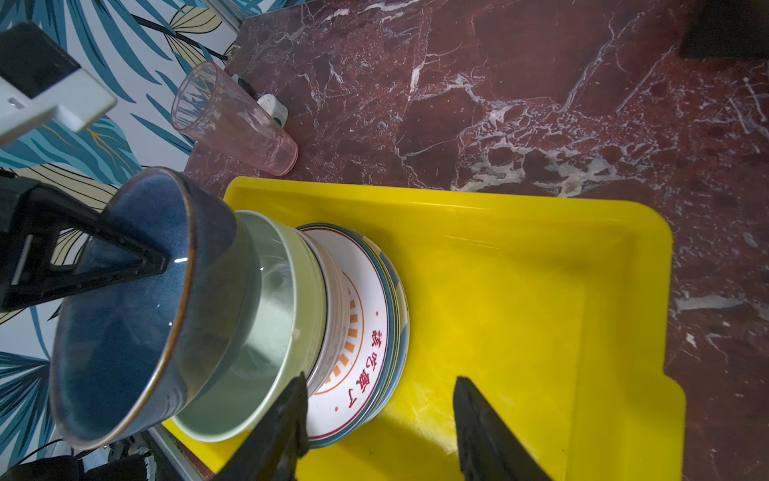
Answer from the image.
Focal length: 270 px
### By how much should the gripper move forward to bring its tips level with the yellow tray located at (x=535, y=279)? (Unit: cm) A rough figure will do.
13 centimeters

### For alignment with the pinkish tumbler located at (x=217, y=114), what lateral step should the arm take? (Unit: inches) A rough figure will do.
Left by 7 inches

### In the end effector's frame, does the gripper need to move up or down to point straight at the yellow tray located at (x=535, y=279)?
Down

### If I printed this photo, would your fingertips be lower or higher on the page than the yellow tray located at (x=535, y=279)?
Lower

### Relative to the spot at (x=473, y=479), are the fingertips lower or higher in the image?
Higher

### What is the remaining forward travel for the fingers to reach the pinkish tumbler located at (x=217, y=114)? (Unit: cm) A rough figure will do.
26 centimeters

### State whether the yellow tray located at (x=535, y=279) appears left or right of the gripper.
Right

